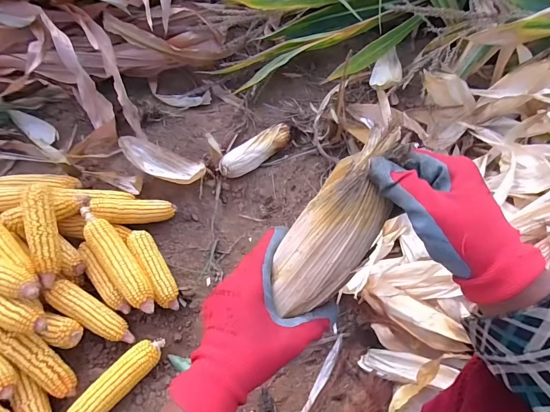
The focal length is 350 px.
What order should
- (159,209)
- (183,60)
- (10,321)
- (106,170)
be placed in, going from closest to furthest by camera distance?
(10,321) < (159,209) < (106,170) < (183,60)

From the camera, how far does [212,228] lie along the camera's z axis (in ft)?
2.79

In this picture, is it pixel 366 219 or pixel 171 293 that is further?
pixel 171 293

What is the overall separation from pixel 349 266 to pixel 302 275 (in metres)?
0.04

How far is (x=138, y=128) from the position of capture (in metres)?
0.94

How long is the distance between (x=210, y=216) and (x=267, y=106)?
376mm

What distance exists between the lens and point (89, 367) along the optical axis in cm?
68.3

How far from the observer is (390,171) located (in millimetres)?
260

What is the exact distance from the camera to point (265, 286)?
0.945ft

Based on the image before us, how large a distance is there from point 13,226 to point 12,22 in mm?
614

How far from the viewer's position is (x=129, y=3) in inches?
39.17

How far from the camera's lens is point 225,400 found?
10.02 inches

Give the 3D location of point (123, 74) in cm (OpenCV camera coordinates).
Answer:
(-43.4, -37.7, 102.0)

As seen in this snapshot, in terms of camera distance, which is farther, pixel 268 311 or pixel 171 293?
pixel 171 293

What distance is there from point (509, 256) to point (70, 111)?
1.12 metres

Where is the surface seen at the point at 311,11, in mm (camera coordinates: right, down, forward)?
(115, -607, 1098)

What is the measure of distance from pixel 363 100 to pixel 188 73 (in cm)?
54.3

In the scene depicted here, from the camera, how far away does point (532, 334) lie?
0.24 metres

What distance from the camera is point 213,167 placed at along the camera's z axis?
2.973ft

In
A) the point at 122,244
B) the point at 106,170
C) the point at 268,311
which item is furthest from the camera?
the point at 106,170

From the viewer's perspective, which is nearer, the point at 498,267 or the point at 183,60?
the point at 498,267

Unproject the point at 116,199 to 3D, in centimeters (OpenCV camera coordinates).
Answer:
(-35.8, -1.4, 80.8)

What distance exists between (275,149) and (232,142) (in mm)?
130
